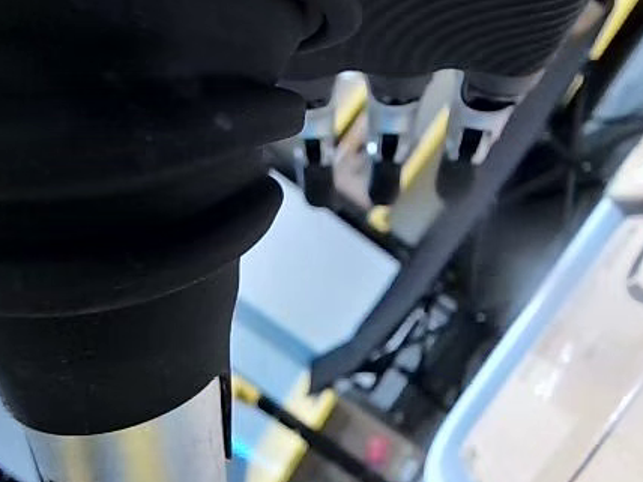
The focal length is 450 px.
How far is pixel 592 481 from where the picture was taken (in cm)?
21.4

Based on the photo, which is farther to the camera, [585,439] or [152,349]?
[585,439]

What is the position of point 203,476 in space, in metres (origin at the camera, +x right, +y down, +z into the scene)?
(-0.022, 0.045, 0.087)

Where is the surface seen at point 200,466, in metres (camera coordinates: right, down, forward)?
(-0.022, 0.042, 0.085)

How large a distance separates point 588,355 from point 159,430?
0.282 meters

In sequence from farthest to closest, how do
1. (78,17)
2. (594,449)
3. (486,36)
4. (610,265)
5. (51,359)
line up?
(610,265)
(594,449)
(486,36)
(51,359)
(78,17)

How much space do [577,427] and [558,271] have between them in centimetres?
16.7

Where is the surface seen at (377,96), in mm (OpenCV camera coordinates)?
(17, -42, 133)

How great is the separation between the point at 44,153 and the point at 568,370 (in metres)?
0.318

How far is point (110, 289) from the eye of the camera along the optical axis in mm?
54

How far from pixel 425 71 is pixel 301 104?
0.041m

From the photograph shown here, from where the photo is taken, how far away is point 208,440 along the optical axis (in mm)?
84

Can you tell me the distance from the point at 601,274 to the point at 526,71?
28.7cm

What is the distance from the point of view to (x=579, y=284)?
1.126 ft

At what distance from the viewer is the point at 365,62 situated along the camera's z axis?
9.5 centimetres

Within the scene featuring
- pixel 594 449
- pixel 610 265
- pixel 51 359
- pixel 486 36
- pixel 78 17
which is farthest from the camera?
pixel 610 265

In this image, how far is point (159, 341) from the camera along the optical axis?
0.221 feet

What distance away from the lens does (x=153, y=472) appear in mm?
79

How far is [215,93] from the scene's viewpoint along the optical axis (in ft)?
0.174

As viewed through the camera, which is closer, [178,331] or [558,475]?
[178,331]

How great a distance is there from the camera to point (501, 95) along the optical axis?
0.109 m

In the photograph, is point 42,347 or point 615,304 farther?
point 615,304
